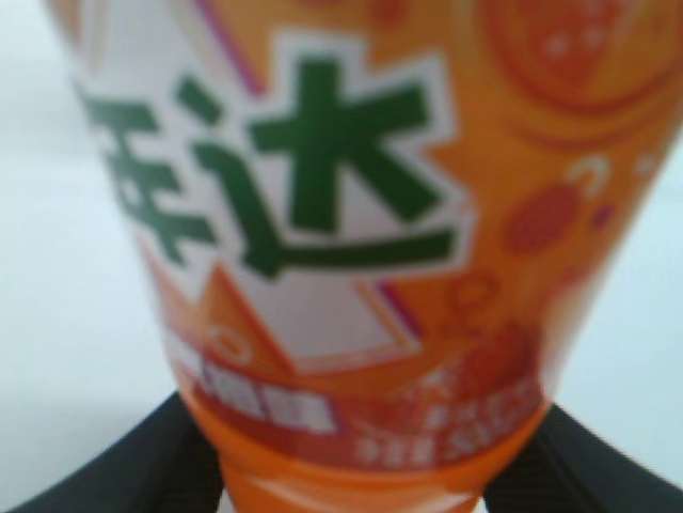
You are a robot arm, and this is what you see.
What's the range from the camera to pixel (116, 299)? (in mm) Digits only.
207
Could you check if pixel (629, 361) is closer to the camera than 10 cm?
No.
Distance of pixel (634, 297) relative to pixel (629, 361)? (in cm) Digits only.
3.4
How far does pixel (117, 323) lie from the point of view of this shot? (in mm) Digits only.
198
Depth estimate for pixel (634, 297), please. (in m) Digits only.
0.215
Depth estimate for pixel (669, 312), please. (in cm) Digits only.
20.9
